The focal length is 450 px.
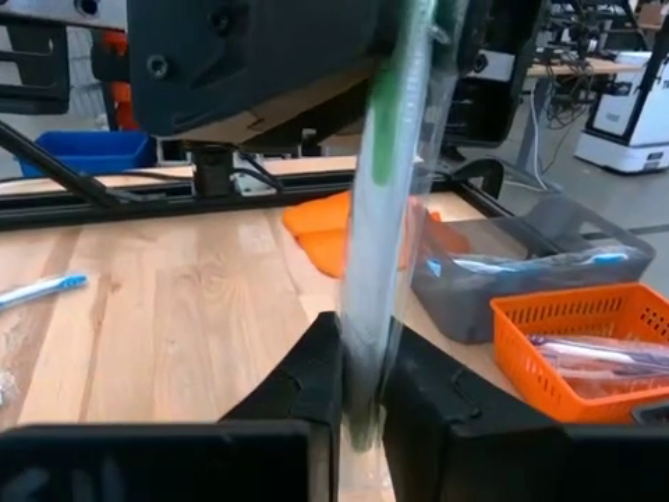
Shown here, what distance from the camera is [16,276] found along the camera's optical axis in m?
0.46

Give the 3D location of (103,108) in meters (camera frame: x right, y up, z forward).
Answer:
(-1.286, 0.796, 2.431)

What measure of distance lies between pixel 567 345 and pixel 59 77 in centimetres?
37.1

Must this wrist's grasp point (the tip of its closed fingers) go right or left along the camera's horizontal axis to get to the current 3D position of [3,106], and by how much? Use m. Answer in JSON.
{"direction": "left", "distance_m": 0.101}

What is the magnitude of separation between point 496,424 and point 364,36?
58mm

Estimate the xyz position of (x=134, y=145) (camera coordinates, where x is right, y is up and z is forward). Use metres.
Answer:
(-1.005, 0.528, 2.203)

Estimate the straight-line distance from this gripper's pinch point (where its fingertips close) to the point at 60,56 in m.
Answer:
0.11

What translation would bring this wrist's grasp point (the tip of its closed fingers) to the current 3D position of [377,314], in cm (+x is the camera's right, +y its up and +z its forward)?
(0.4, 0.7, -2.7)

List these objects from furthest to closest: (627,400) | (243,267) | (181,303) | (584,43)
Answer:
(584,43)
(243,267)
(181,303)
(627,400)

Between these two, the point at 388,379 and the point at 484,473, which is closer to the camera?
the point at 484,473

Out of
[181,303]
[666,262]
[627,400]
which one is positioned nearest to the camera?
[627,400]

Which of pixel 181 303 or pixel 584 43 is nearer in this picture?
pixel 181 303

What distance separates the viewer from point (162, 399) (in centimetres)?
34.0

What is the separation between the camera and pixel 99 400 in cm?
33.4

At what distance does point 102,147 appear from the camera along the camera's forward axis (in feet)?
7.26

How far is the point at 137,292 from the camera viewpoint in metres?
0.45

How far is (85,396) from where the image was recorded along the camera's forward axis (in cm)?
33.7

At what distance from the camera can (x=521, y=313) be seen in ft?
1.27

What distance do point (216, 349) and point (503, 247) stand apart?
1.113 feet

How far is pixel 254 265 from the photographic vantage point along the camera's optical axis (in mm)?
509

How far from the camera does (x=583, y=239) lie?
48.0 centimetres

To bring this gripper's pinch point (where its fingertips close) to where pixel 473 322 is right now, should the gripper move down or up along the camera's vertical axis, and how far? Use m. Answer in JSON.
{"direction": "down", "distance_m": 0.044}

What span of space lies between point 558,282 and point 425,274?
0.379ft

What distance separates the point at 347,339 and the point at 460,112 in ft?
0.39

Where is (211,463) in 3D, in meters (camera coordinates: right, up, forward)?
(-0.010, -0.017, 0.035)

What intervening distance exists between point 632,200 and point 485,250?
2978 mm
